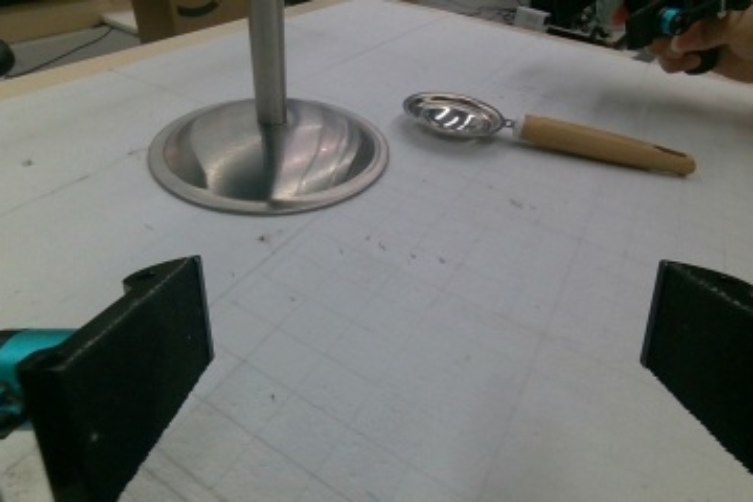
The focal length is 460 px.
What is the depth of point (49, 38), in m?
2.127
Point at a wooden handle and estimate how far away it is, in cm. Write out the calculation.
Location: (561, 137)
Endpoints: (522, 127), (693, 167)
Span in the image = √((693 − 522)² + (167 − 127)²) = 176 px
Actual span ≈ 12.0 cm
Distance from the camera = focal length × actual span ÷ span in the image = 460 × 12.0 ÷ 176 = 31.4 cm
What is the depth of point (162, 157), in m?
0.265
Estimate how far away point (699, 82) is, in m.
0.478
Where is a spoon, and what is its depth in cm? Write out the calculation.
Location: (463, 118)
Endpoints: (404, 105), (693, 162)
Span in the image = √((693 − 404)² + (162 − 105)²) = 295 px
Actual span ≈ 20.5 cm
Distance from the camera = focal length × actual span ÷ span in the image = 460 × 20.5 ÷ 295 = 32.0 cm
